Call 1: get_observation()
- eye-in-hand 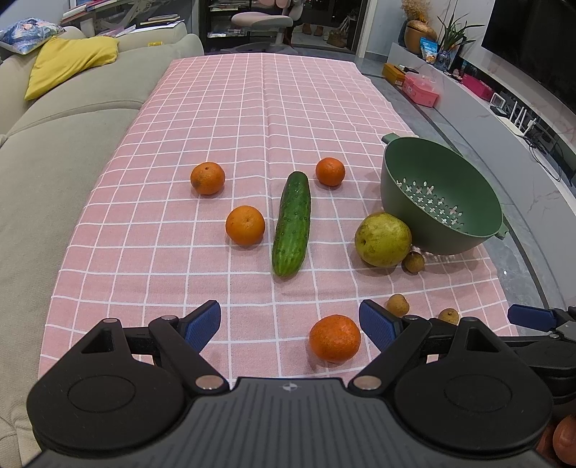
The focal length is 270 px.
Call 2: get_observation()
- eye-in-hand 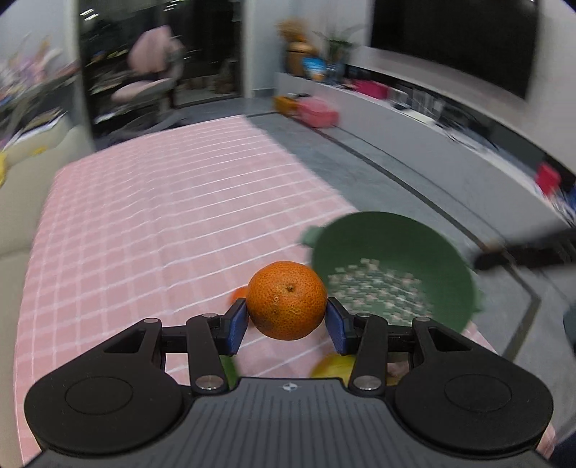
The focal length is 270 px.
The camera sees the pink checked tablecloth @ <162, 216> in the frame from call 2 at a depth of 43.8 cm.
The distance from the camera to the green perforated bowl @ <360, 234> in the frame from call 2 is 33.6 cm.
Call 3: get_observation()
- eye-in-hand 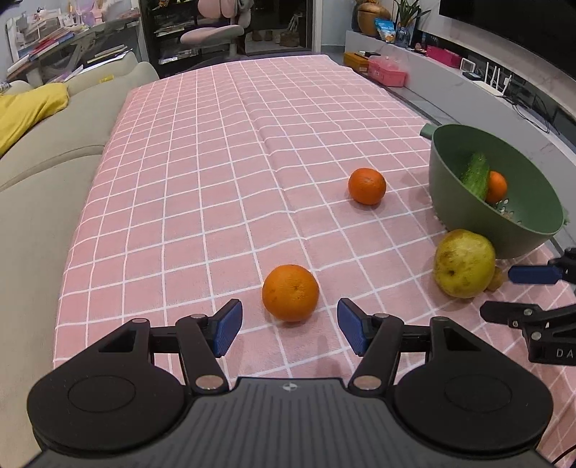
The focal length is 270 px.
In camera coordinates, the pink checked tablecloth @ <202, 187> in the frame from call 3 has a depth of 31.8 cm.
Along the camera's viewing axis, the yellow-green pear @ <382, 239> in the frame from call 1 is 26.7 cm out.
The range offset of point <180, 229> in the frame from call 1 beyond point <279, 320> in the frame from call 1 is 5.4 cm.
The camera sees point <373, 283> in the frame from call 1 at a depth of 29.2 cm.
